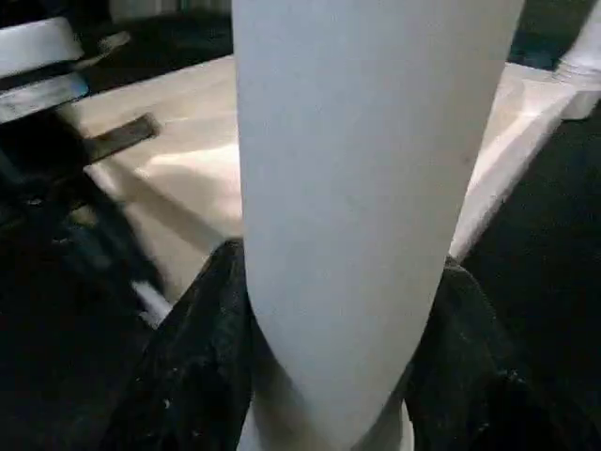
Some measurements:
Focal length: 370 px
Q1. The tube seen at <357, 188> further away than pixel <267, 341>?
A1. No

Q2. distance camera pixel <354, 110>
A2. Roughly 4.6 cm

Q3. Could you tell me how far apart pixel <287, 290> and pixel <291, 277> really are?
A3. Roughly 0.3 cm

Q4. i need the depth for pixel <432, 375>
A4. Roughly 6.8 cm

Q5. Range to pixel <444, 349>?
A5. Roughly 6.6 cm

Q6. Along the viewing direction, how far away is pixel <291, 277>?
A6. Roughly 6.1 cm

